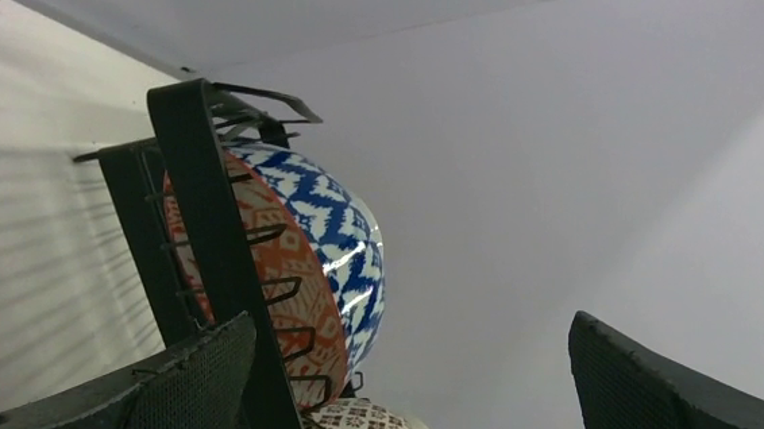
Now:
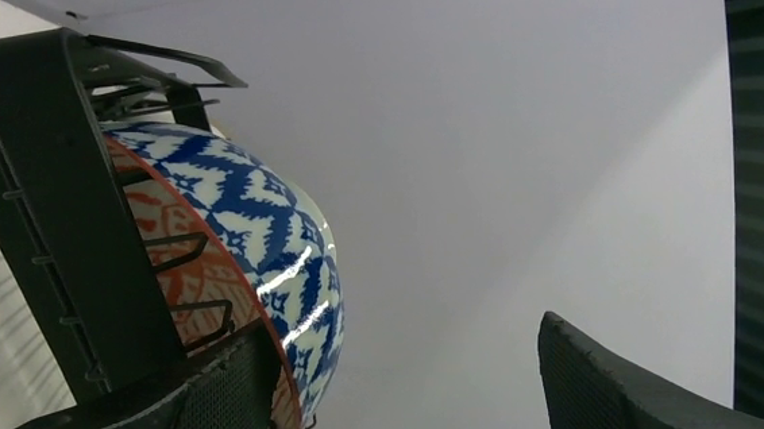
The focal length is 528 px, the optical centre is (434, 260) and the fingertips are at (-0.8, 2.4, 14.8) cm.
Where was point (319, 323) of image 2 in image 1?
[363, 289]
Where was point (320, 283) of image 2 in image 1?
[365, 259]
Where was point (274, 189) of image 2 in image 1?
[334, 189]
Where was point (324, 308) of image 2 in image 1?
[367, 278]
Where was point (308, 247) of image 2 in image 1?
[357, 232]
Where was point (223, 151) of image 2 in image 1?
[299, 162]
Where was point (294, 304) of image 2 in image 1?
[344, 270]
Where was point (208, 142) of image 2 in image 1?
[289, 156]
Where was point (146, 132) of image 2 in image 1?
[247, 148]
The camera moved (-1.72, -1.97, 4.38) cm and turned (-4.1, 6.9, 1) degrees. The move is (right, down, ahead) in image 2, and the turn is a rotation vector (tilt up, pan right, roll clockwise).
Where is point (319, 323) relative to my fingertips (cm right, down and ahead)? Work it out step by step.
In image 1: (363, 289)
Lens distortion: small
Without the rotation = (363, 289) rotated by (4.1, -6.9, -1) degrees = (297, 253)
Parallax in y = 253 - 323 = -70 px
Pixels from centre = 253 - 260 = -7 px
Depth = (focal length * move down - pixels from centre * move ahead) / parallax = (528 * (-1.97) - (-7) * 4.38) / (-70) = (-1040.16 - (-30.66)) / (-70) = -1009.5 / (-70) = 14.4 cm
Right of the camera = (x - centre x) * depth / focal length = (319 - 434) * 14.4 / 528 = -3.1 cm
Down from the camera = (y - centre y) * depth / focal length = (323 - 260) * 14.4 / 528 = 1.7 cm
From the fingertips = (right, down, depth) - fingertips = (-3.1, 1.7, 14.4) - (-0.8, 2.4, 14.8) = (-2.3, -0.7, -0.4) cm
Between the fingers? maybe
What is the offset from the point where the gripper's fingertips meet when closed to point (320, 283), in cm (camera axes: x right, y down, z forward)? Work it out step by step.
In image 1: (365, 259)
Lens distortion: small
Without the rotation = (365, 259) rotated by (4.1, -6.9, -1) degrees = (298, 222)
Parallax in y = 222 - 283 = -61 px
Pixels from centre = 222 - 260 = -38 px
Depth = (focal length * move down - pixels from centre * move ahead) / parallax = (528 * (-1.97) - (-38) * 4.38) / (-61) = (-1040.16 - (-166.44)) / (-61) = -873.72 / (-61) = 14.3 cm
Right of the camera = (x - centre x) * depth / focal length = (320 - 434) * 14.3 / 528 = -3.1 cm
Down from the camera = (y - centre y) * depth / focal length = (283 - 260) * 14.3 / 528 = 0.6 cm
From the fingertips = (right, down, depth) - fingertips = (-3.1, 0.6, 14.3) - (-0.8, 2.4, 14.8) = (-2.3, -1.8, -0.5) cm
Between the fingers? maybe
